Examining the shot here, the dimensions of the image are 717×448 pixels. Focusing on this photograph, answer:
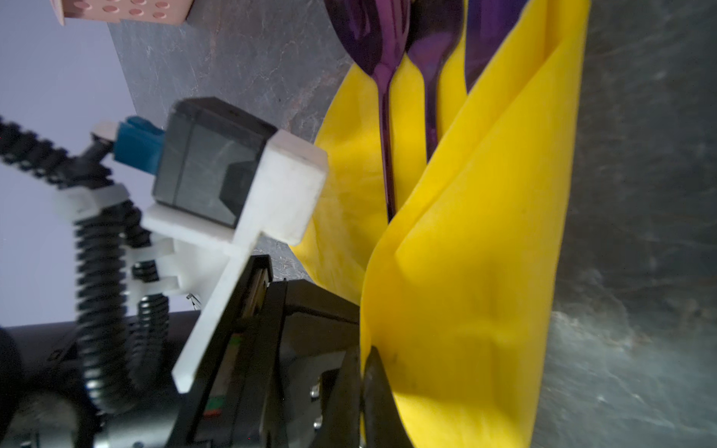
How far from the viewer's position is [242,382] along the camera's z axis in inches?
3.56

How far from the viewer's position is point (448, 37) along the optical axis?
0.296 ft

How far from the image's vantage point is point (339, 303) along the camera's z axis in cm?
13.2

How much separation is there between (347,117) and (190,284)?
0.10 meters

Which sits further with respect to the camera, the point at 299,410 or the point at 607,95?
the point at 299,410

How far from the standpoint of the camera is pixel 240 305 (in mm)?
125

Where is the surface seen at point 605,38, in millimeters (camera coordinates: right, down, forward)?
(68, -48, 68)

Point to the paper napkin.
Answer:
(486, 252)

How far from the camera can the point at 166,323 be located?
0.10m

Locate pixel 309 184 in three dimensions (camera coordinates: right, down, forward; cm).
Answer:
(-1.5, -1.2, 8.0)

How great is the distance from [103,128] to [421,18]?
4.41 inches

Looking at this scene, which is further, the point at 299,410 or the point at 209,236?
the point at 299,410

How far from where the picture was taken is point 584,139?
77 mm

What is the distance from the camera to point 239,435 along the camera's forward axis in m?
0.08

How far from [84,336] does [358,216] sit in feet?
0.37

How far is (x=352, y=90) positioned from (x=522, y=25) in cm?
7.5

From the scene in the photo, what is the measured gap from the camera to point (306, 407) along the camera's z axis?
114mm

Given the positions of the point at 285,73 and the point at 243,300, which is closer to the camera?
the point at 243,300
